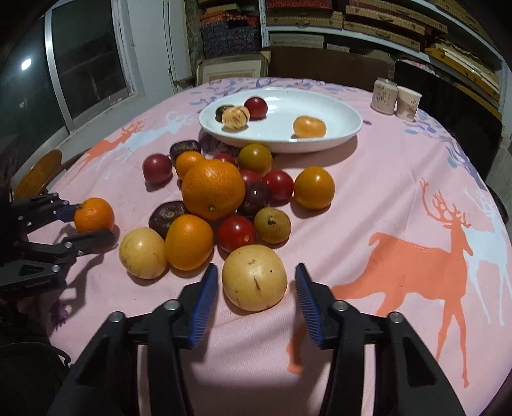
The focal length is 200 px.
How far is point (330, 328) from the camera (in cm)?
6.6
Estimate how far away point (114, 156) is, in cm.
29.2
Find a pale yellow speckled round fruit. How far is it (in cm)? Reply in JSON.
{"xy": [254, 278], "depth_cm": 10.6}
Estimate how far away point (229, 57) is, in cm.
115.4
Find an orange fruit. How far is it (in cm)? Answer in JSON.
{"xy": [188, 241], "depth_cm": 12.5}
